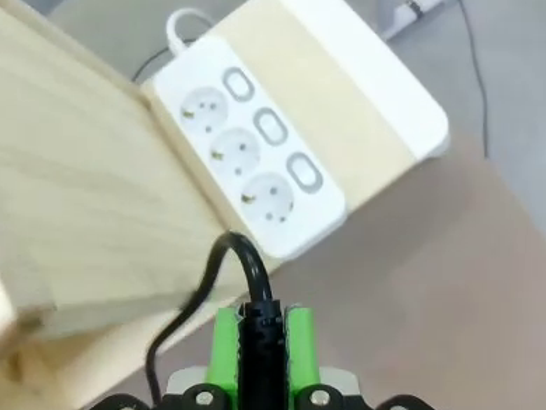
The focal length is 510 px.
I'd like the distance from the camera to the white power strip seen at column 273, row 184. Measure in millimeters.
357mm or so.
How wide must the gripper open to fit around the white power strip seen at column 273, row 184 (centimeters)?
Close to 7.1cm.
